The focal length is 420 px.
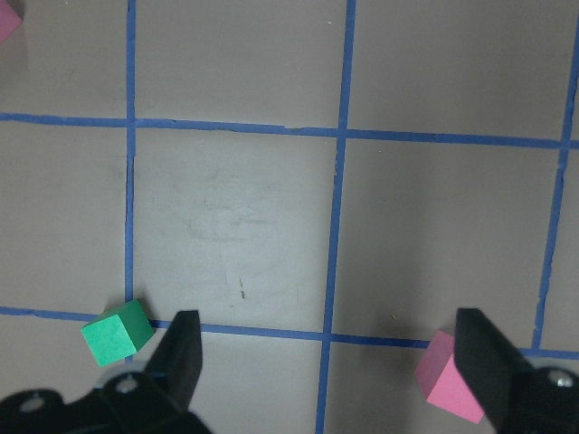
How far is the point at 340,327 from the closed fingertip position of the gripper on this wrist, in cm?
35.0

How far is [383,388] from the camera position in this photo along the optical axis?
0.50 m

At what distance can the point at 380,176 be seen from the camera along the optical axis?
469mm

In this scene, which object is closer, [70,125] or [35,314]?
[70,125]

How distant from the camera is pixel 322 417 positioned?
20.06 inches

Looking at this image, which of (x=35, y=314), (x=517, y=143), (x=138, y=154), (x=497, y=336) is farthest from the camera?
(x=35, y=314)

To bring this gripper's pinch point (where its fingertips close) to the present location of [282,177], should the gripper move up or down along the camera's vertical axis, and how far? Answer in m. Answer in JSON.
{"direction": "up", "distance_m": 0.082}

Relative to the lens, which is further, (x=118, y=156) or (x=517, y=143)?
(x=118, y=156)

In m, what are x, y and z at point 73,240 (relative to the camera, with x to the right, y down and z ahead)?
(-0.264, 0.029, 0.501)

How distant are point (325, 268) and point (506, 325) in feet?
0.70

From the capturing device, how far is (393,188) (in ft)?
1.54

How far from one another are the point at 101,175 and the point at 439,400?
0.44 m

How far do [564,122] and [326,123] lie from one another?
25.3 cm

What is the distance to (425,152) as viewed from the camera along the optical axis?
462mm

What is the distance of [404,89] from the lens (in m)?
0.46

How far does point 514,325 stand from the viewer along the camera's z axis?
47.9cm

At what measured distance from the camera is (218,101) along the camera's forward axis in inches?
18.51

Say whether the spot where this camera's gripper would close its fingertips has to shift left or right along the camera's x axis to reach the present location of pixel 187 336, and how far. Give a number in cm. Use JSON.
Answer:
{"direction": "left", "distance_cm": 4.4}

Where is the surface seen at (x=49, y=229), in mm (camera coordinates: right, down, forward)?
(-294, 16, 501)

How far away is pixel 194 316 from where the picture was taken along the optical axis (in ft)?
0.46

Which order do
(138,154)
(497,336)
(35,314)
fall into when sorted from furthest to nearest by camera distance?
(35,314), (138,154), (497,336)

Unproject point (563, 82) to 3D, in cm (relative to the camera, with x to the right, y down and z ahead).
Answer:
(28.0, -14.0, 44.3)

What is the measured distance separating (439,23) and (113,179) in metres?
0.40

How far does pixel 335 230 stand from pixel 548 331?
0.879ft

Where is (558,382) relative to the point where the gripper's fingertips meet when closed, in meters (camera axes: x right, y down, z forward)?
(0.048, -0.001, -0.064)

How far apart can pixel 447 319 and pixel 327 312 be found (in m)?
0.14

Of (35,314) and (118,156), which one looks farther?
(35,314)
